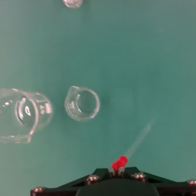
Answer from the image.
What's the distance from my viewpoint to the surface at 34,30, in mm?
Roughly 536 mm
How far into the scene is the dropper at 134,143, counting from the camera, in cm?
Roughly 53.5 cm
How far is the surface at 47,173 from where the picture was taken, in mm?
Roughly 558 mm
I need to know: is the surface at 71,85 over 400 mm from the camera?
Yes
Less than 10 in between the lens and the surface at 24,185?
No
